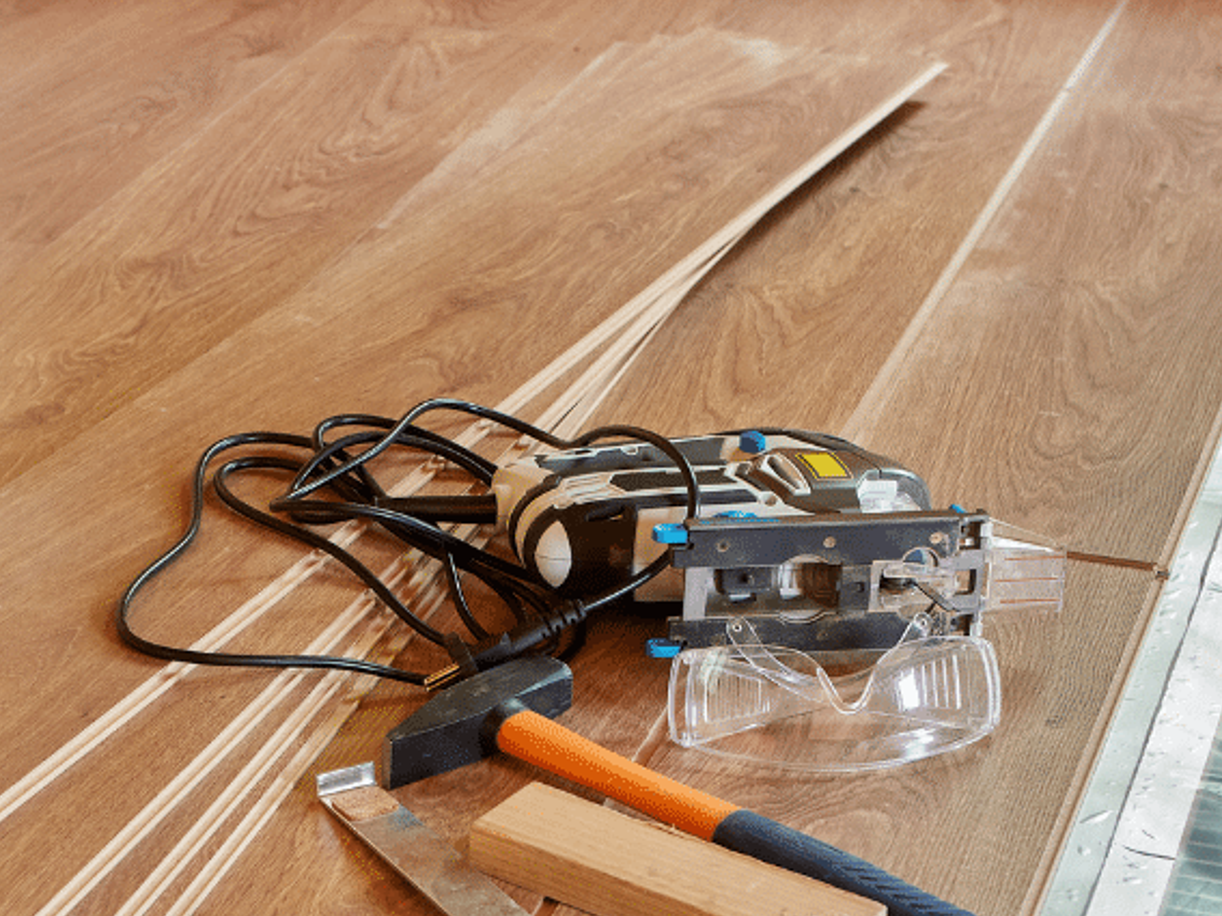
- Give me the range from the camera to the wooden tapping block. A rough figure will do.
- Approx. 1.2 m.
- Distance between the wooden tapping block at (679,891) and the clear lens at (832,703) please
A rough figure will do.
- Approx. 0.2 m.
